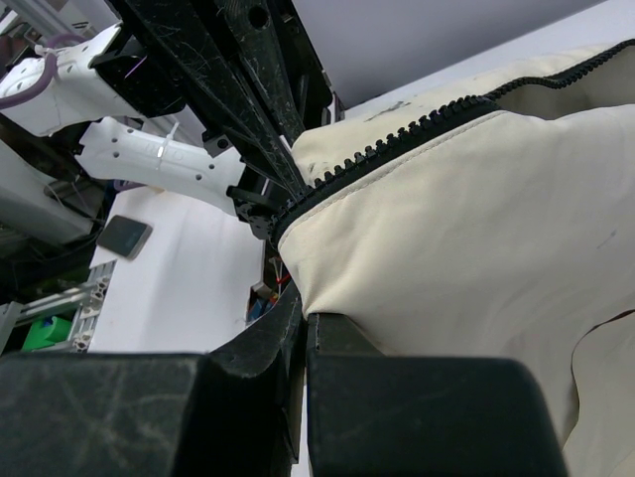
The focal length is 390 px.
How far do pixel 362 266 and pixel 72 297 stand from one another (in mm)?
852

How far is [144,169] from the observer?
452 millimetres

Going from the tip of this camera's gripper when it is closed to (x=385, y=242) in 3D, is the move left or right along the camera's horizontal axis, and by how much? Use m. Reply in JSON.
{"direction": "right", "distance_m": 0.022}

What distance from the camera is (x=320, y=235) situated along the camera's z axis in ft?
0.356

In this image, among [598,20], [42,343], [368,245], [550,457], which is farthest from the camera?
[42,343]

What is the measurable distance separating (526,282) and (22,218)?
312.8 centimetres

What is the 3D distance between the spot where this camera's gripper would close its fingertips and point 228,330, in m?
0.471

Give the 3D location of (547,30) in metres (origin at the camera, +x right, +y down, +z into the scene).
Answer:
(0.314, -0.291, 0.546)

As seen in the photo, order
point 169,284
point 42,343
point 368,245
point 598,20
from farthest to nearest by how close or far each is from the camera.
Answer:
1. point 42,343
2. point 169,284
3. point 598,20
4. point 368,245

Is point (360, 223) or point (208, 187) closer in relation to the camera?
point (360, 223)

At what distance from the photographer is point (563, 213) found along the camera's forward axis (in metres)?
0.124

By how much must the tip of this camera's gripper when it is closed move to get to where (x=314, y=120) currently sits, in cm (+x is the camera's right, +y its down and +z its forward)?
(-0.1, -8.0, 5.8)

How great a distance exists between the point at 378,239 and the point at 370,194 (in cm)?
1.3

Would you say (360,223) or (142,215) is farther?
(142,215)

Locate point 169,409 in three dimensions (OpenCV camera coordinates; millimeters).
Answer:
(-12, 14, 31)

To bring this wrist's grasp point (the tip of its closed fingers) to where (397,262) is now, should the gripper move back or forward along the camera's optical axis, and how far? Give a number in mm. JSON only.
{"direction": "back", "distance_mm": 42}

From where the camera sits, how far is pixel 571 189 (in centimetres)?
12.4

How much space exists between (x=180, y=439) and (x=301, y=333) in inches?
2.63

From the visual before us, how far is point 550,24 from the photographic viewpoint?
22.83 inches

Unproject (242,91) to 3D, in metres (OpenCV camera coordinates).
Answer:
(-0.035, -0.059, 0.161)

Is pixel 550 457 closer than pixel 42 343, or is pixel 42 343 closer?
pixel 550 457

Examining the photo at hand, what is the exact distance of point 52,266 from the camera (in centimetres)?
282.2

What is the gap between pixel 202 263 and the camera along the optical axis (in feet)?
2.169

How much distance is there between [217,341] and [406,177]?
511 millimetres

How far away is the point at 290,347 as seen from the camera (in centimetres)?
8.4

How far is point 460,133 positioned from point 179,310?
609 millimetres

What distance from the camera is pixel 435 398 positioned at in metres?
0.031
